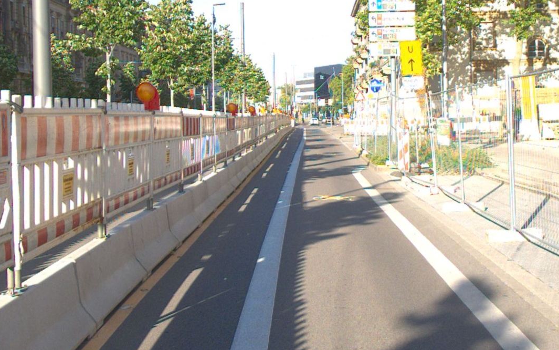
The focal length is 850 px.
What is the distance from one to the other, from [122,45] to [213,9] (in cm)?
1856

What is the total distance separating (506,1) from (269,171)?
37.4 m

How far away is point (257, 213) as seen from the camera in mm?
14448

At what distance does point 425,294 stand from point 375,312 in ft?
3.18

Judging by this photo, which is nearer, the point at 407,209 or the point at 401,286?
the point at 401,286

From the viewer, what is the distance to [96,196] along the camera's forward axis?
693 centimetres

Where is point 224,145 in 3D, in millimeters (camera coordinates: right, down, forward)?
(-1134, -580, 17559)

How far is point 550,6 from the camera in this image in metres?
57.4

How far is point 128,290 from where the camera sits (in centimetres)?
737

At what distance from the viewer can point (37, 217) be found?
17.6 ft

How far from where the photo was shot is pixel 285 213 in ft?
47.3

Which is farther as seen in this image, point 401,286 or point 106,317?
point 401,286

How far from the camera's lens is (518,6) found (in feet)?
168

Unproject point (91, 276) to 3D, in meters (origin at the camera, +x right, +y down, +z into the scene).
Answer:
(-1.41, 0.72, 6.52)

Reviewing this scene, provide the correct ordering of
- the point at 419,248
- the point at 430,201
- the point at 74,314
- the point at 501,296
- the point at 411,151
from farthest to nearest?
the point at 411,151 → the point at 430,201 → the point at 419,248 → the point at 501,296 → the point at 74,314

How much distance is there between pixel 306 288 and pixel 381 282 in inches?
29.1

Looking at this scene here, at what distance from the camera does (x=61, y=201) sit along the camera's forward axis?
5.91 meters

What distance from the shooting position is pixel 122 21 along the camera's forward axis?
2037 centimetres

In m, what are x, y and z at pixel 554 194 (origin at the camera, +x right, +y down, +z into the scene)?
(5.21, 0.35, 15.93)

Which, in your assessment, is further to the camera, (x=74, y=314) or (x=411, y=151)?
(x=411, y=151)

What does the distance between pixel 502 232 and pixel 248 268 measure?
420 centimetres

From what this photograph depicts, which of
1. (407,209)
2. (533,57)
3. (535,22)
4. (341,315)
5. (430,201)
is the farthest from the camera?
(533,57)

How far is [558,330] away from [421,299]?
4.60 feet
